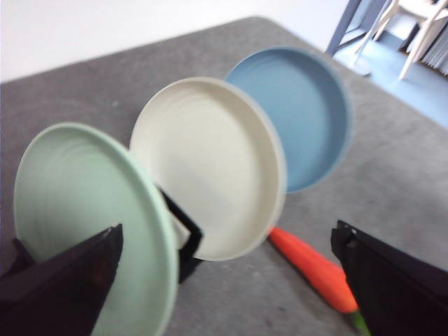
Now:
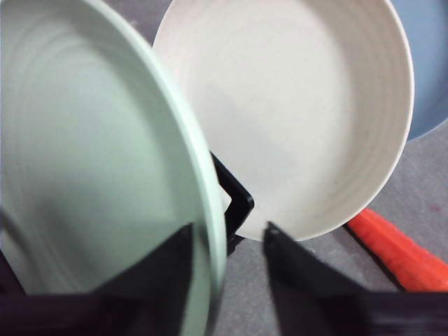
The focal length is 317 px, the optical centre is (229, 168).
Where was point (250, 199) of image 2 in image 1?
[201, 231]
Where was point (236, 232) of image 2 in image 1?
[195, 256]
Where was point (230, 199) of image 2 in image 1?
[190, 232]
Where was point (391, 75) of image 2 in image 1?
[274, 153]
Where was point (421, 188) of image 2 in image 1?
[331, 217]
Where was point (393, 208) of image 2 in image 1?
[311, 233]
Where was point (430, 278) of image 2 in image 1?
[330, 279]
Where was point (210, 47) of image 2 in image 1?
[172, 132]
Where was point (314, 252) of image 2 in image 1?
[253, 268]
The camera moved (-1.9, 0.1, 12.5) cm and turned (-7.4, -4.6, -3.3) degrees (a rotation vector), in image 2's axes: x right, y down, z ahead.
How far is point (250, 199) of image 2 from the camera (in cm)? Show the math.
In image 1: (201, 231)
Lens distortion: small
Without the rotation = (201, 231) rotated by (7.4, 4.6, 3.3) degrees = (224, 188)
Shift in x = 224 - 250 = -26 px
Pixels from centre = 224 - 229 = -5 px
Depth = (focal length * move right - pixels from centre * move ahead) / shift = (317 * (-1.9) - (-5) * 12.5) / (-26) = (-602.3 - (-62.5)) / (-26) = -539.8 / (-26) = 20.8 cm
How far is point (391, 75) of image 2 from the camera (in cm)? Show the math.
In image 1: (274, 153)
Lens distortion: small
Without the rotation = (274, 153) rotated by (7.4, 4.6, 3.3) degrees = (303, 114)
Shift in x = 303 - 391 = -88 px
Pixels from centre = 303 - 229 = 74 px
Depth = (focal length * move right - pixels from centre * move ahead) / shift = (317 * (-1.9) - 74 * 12.5) / (-88) = (-602.3 - 925) / (-88) = -1527.3 / (-88) = 17.4 cm
